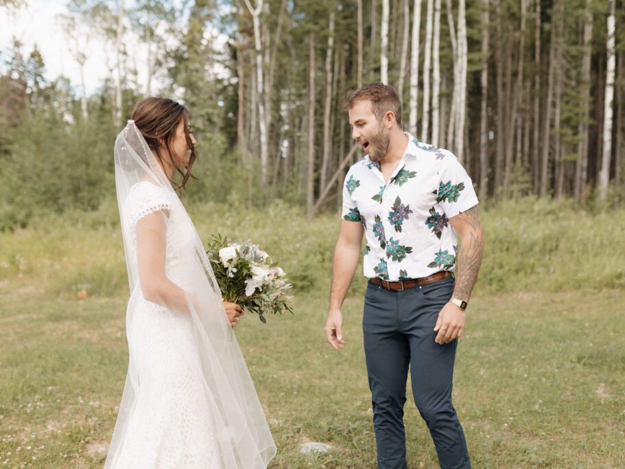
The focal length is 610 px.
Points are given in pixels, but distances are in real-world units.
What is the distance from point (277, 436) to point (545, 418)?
2287 mm

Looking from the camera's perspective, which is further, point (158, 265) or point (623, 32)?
point (623, 32)

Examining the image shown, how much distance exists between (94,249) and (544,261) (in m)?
9.77

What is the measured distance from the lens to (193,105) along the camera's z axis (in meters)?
29.3

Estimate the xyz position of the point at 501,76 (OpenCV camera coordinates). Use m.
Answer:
(9.95, -8.29, 31.93)

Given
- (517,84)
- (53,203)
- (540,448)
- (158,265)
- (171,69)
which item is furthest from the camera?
(171,69)

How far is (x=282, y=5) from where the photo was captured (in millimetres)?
27298

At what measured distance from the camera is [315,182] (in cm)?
3584

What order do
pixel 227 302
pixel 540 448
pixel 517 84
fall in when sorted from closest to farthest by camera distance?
pixel 227 302 < pixel 540 448 < pixel 517 84

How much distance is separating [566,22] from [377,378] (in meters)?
27.1

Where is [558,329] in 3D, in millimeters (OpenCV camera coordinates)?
(3318, 1279, 8209)

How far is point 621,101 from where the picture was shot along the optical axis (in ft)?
99.5

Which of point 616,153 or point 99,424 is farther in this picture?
point 616,153

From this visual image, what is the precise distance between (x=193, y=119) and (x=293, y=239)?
1792cm

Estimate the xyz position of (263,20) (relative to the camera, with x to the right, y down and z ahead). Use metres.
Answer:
(-2.13, -9.18, 26.16)

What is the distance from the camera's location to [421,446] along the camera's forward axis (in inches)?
181

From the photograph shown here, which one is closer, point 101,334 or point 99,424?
point 99,424

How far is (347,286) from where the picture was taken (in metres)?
3.74

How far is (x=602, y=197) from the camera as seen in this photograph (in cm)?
1737

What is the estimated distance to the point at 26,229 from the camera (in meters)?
18.4

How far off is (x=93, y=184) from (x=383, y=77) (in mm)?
10884

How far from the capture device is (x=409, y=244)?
3.30 metres

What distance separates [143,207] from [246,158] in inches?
825
